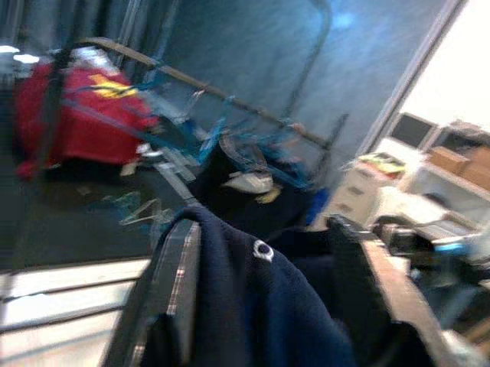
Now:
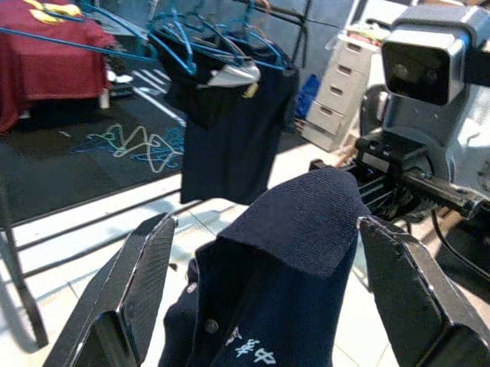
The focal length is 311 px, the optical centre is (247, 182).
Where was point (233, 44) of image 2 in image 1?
[261, 155]
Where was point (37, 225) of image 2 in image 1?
[30, 277]
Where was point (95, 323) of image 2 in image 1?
on the gripper
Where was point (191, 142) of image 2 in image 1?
hidden
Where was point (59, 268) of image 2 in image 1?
[34, 330]
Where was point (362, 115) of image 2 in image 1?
hidden
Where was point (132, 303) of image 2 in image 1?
on the gripper
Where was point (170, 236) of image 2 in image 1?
on the gripper
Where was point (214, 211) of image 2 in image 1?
hidden
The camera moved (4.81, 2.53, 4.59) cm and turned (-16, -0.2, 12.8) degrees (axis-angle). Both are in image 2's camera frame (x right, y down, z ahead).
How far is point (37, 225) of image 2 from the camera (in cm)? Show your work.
Same point in image 1: (30, 277)
Lens distortion: small
Corrected for the turn = (30, 277) rotated by (16, 0.2, -12.8) degrees = (60, 230)
Shift in x = 60 − 37 = 23 px
Pixels from centre = 60 − 247 = -187 px
Depth = (focal length × move right − pixels from centre × move ahead) / shift = (311 × 4.81 − (-187) × 4.59) / 23 = (1495.91 − (-858.33)) / 23 = 2354.24 / 23 = 102.4 cm
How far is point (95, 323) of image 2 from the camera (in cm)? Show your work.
Same point in image 1: it moves with the camera, so can't triangulate
Depth ≈ 6.4 cm
